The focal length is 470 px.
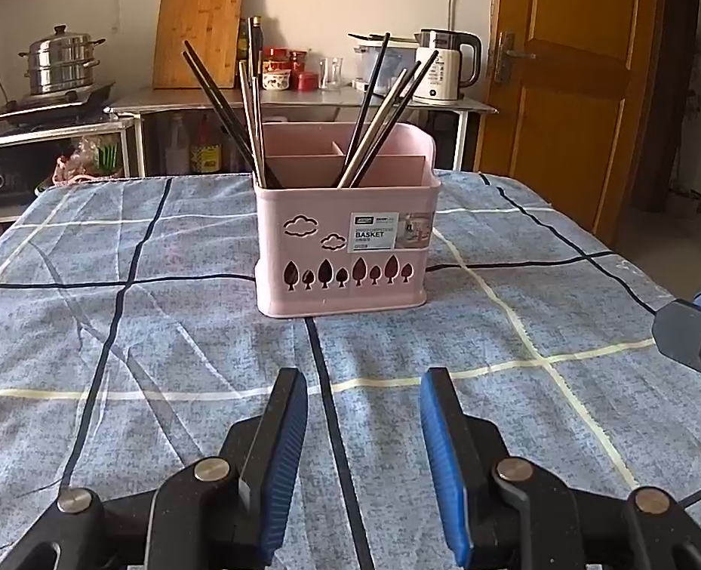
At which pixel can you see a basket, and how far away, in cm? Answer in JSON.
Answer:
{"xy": [345, 254], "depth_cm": 36.9}

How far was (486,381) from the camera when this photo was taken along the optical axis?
31.8cm

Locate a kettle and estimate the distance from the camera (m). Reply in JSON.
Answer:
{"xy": [448, 66], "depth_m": 1.273}

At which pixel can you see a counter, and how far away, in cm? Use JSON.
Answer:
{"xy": [296, 103], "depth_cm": 126.5}

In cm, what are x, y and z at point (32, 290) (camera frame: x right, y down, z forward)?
(-30.9, 0.9, 37.5)

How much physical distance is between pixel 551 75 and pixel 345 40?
777mm

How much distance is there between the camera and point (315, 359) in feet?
1.092

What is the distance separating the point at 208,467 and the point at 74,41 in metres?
1.575

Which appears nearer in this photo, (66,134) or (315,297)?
(315,297)

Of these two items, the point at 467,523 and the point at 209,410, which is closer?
the point at 467,523

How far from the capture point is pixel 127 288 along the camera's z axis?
0.391 metres

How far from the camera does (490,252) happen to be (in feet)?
1.617

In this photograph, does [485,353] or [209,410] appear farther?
[485,353]

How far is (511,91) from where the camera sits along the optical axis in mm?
1447

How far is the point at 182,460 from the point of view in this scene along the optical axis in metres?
0.243

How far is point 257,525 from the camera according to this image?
0.072m

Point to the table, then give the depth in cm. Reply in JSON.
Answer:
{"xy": [70, 375], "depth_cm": 29.0}

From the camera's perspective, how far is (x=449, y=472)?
0.270 feet

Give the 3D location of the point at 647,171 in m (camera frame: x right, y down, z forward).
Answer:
(2.076, -0.776, 2.691)

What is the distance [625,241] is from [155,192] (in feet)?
8.408

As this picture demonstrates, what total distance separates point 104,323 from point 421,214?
275mm
